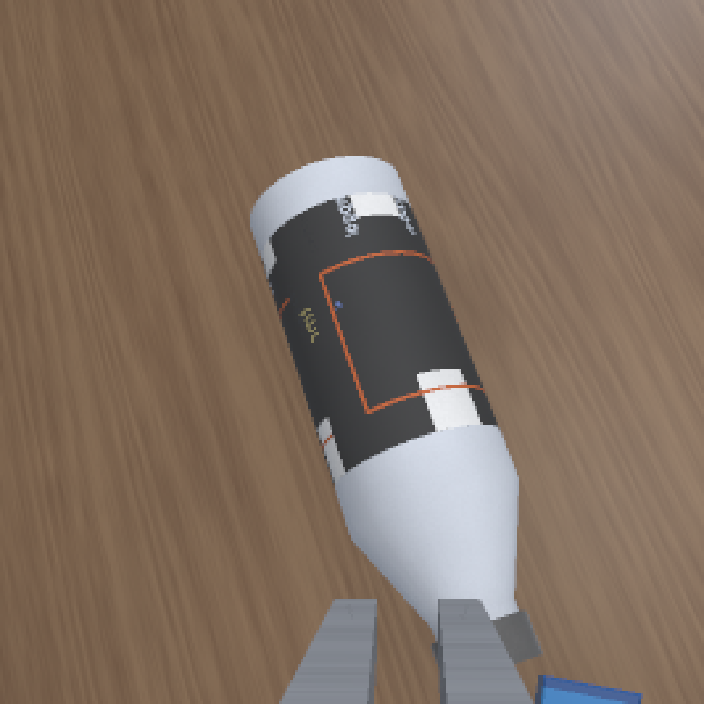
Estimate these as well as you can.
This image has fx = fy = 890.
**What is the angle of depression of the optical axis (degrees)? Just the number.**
69

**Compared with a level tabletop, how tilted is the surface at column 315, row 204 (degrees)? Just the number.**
7

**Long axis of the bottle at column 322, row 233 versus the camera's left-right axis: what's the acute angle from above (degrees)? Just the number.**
72

